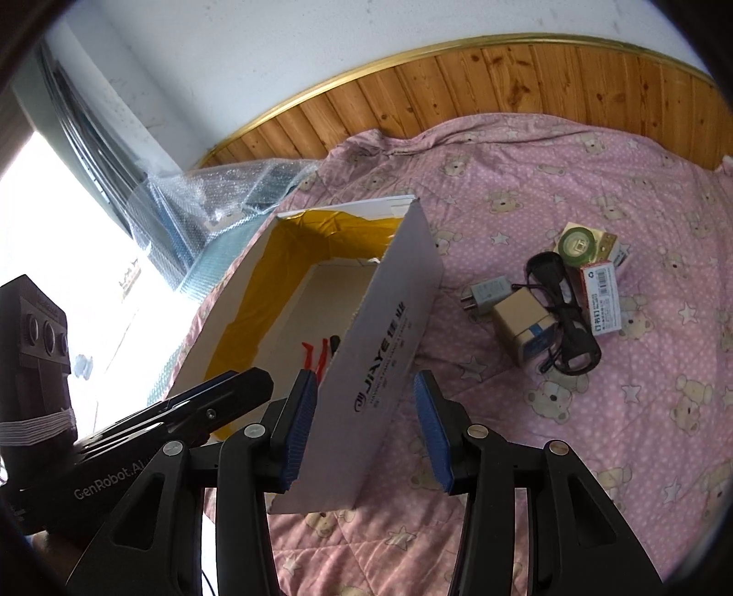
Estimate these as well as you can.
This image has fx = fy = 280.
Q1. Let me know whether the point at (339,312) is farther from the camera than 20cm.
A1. yes

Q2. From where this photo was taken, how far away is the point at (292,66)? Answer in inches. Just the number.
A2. 19

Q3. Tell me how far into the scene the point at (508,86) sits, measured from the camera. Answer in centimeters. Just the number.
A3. 36

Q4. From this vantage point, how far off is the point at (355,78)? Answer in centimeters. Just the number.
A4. 47

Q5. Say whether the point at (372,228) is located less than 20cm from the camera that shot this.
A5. no

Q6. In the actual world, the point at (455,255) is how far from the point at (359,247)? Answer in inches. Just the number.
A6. 5

